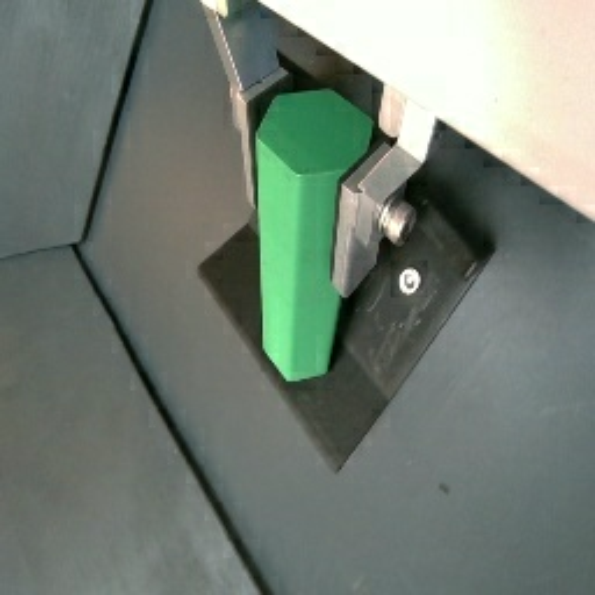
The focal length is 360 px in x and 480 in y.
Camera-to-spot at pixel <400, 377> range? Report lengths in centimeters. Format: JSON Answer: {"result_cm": 18.9}
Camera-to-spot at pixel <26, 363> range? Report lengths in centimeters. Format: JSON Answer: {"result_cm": 31.6}
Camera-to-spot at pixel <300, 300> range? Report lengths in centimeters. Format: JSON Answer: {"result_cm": 14.8}
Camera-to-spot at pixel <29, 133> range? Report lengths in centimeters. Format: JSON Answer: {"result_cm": 30.2}
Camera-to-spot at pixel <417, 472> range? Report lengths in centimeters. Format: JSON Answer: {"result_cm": 19.6}
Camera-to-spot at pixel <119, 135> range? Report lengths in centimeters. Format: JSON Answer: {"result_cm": 30.8}
